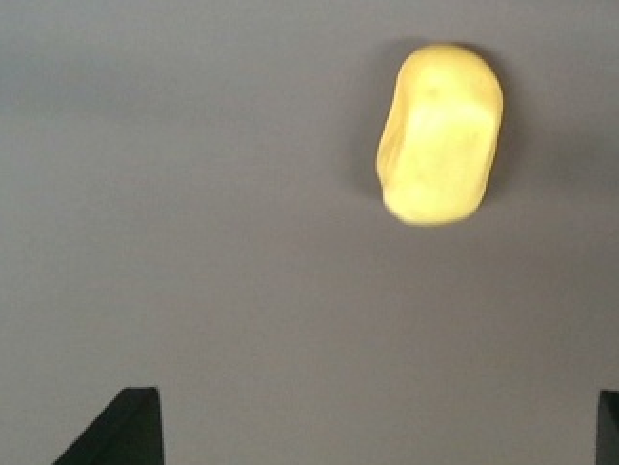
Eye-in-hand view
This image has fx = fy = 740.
Measured from the camera, the spot at pixel [429, 441] sits behind the spot at pixel [303, 166] by 6.6 cm.
The depth of the spot at pixel [282, 424] is 50.7 cm.
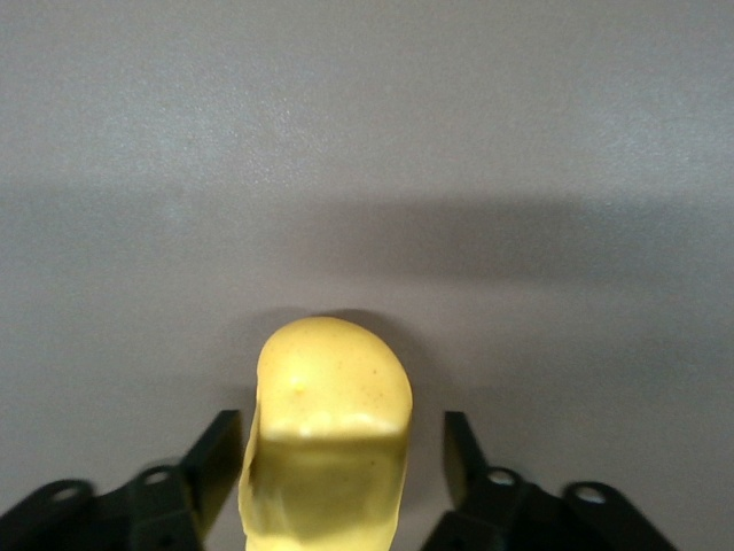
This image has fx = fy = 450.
Measured from the camera, the spot at pixel [379, 173] sits behind the spot at pixel [478, 509] by 6.0 cm.
The depth of the spot at pixel [317, 515] is 13.0 cm.
